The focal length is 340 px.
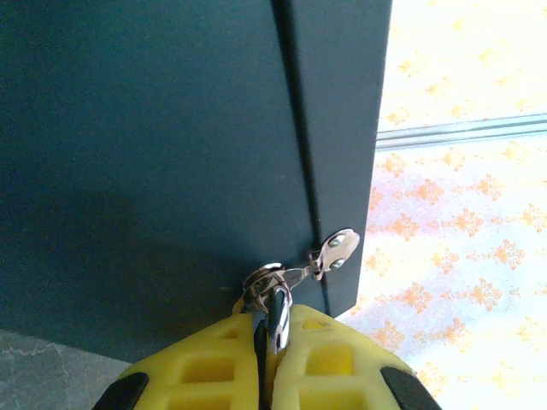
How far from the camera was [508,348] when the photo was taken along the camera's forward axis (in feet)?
1.932

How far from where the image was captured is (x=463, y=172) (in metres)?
0.709

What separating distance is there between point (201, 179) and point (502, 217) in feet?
2.526

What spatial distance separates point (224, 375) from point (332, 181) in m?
0.051

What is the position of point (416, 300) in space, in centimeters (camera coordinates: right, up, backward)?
(28.3, -18.2, -64.3)

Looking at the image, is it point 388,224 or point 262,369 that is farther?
point 388,224

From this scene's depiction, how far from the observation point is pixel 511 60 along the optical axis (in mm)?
555

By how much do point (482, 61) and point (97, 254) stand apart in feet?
2.217

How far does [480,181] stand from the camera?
69.7cm

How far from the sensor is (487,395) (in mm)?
571

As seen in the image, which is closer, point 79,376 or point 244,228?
point 244,228

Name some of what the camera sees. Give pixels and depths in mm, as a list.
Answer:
- shackle (275, 320): 76 mm
- hasp (334, 249): 115 mm

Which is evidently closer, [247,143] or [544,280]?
[247,143]

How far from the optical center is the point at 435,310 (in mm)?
631

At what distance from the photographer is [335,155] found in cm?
7.8

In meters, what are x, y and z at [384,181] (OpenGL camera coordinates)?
(0.251, 0.053, -0.735)

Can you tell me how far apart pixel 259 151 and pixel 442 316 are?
68.4 centimetres

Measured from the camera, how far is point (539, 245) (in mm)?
636
